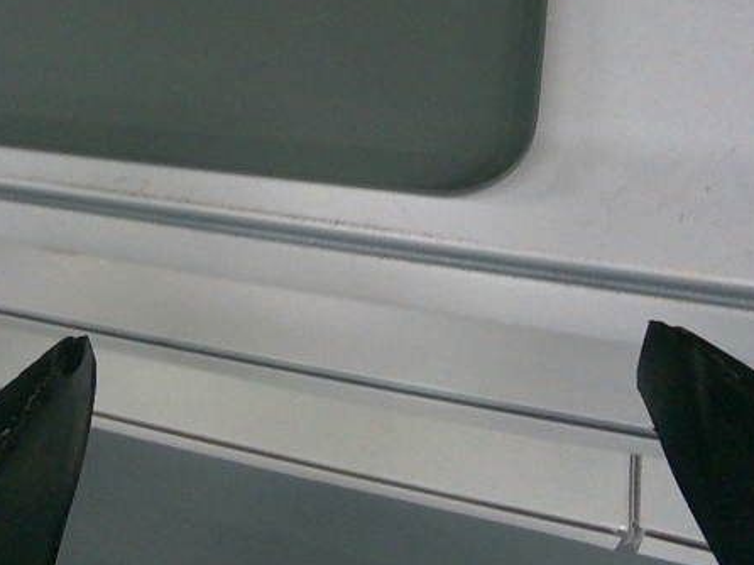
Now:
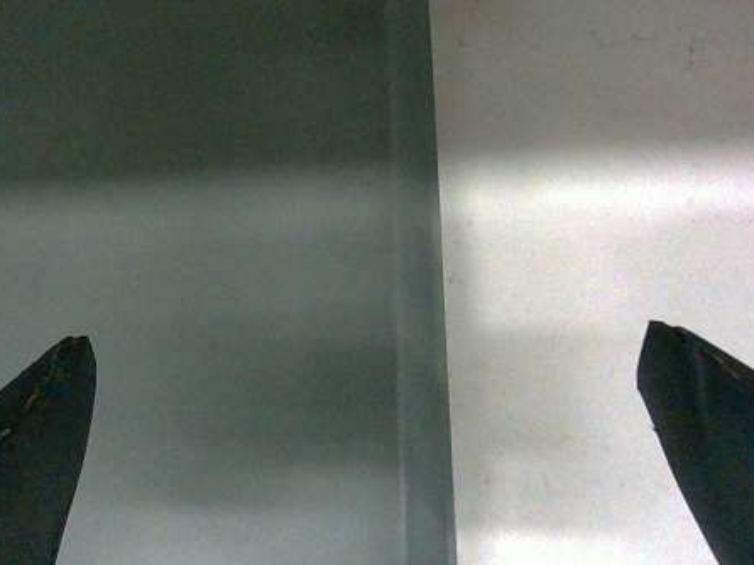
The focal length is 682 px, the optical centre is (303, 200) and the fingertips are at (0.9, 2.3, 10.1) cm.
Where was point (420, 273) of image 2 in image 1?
[534, 11]
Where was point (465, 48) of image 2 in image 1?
out of view
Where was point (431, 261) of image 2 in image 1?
[541, 7]
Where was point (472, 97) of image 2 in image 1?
out of view
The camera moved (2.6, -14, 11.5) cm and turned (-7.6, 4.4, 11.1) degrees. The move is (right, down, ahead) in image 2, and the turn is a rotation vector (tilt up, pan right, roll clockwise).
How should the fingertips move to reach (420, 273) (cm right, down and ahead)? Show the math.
Same point in image 1: (534, 11)
Lens distortion: small
With the camera's turn undone = (534, 11) rotated by (7.6, -4.4, -11.1) degrees = (437, -123)
Disparity in y = -123 - 273 = -396 px
Pixels from centre = -123 - 200 = -323 px
Depth = (focal length * move down - pixels from centre * move ahead) / disparity = (682 * (-14) - (-323) * 11.5) / (-396) = (-9548 - (-3714.5)) / (-396) = -5833.5 / (-396) = 14.7 cm
Right of the camera = (x - centre x) * depth / focal length = (420 - 303) * 14.7 / 682 = 2.5 cm
Down from the camera = (y - centre y) * depth / focal length = (273 - 200) * 14.7 / 682 = 1.6 cm
From the fingertips = (right, down, depth) - fingertips = (2.5, 1.6, 14.7) - (0.9, 2.3, 10.1) = (1.6, -0.7, 4.6) cm
Is that point where the fingertips would close? no
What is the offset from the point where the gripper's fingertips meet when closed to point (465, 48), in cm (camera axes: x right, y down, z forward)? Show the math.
Same point in image 1: out of view, so can't triangulate
Depth ≈ 16.5 cm
Right of the camera = (x - centre x) * depth / focal length = (465 - 303) * 16.5 / 682 = 3.9 cm
Down from the camera = (y - centre y) * depth / focal length = (48 - 200) * 16.5 / 682 = -3.7 cm
From the fingertips = (right, down, depth) - fingertips = (3.9, -3.7, 16.5) - (0.9, 2.3, 10.1) = (3.0, -6.0, 6.4) cm
Is that point where the fingertips would close? no
